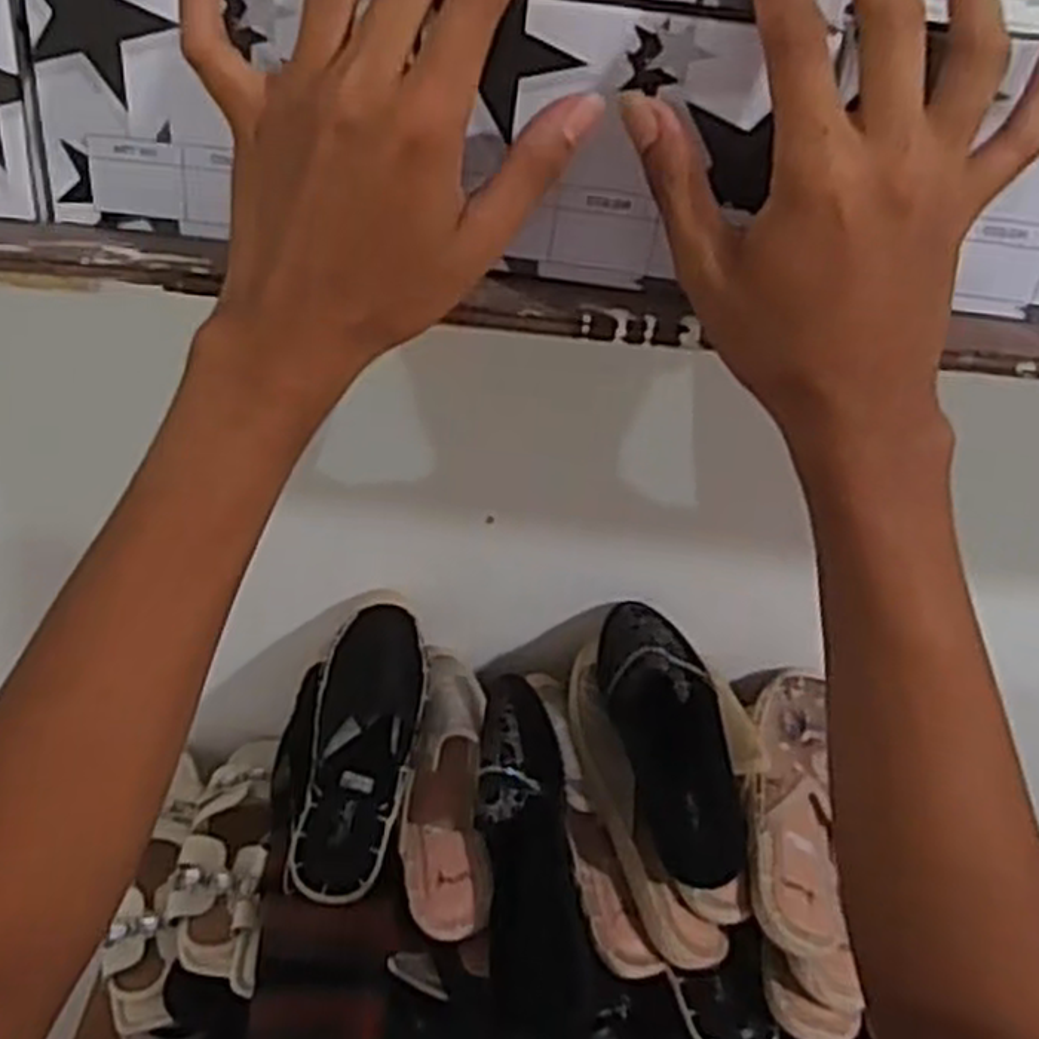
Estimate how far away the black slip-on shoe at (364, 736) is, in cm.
84.9
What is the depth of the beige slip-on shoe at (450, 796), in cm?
84.6
